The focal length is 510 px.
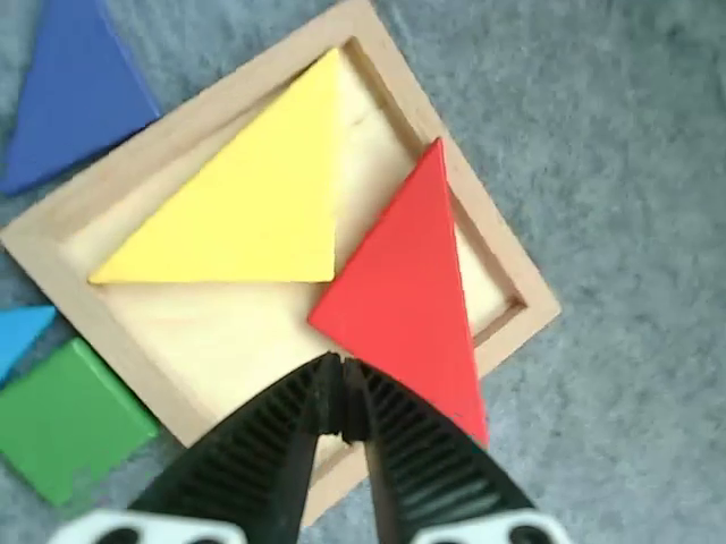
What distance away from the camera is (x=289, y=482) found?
0.088 meters

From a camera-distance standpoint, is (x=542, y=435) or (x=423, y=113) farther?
(x=542, y=435)

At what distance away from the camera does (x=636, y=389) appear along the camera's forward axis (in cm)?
19.7

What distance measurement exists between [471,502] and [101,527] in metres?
0.054

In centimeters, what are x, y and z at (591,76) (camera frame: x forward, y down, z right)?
(18.1, -6.9, 7.5)

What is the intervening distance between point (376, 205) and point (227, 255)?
4.9cm

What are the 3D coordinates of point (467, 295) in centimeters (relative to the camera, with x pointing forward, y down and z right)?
(17.5, 0.8, 3.1)

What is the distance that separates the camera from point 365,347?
0.160 m

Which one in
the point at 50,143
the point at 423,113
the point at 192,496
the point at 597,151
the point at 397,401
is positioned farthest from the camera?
the point at 597,151

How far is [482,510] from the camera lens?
8.0 centimetres

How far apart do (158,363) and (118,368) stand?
10mm

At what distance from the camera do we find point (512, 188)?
17.8 centimetres

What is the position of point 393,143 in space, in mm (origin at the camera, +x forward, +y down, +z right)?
(163, -41, 5)

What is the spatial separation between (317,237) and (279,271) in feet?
0.049

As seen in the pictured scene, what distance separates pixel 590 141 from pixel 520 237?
0.043 m

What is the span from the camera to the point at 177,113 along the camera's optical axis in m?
0.143

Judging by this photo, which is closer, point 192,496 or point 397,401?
point 192,496

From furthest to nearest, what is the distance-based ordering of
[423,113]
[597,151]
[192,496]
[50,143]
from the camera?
[597,151] → [423,113] → [50,143] → [192,496]

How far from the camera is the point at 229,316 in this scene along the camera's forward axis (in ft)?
0.514

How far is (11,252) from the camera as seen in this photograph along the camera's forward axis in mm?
136

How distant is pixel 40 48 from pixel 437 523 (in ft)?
0.483

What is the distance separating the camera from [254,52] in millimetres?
154
